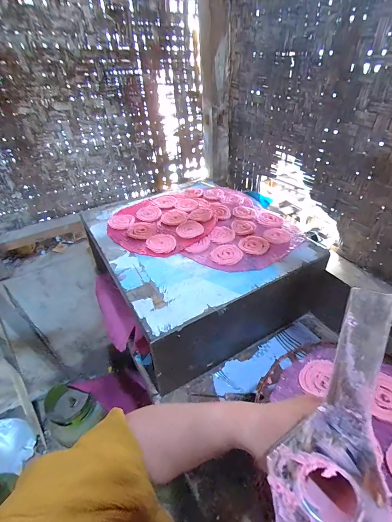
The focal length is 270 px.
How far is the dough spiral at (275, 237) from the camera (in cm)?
77.4
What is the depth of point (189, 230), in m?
0.795
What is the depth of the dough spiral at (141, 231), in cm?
83.2
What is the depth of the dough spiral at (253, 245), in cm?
74.8
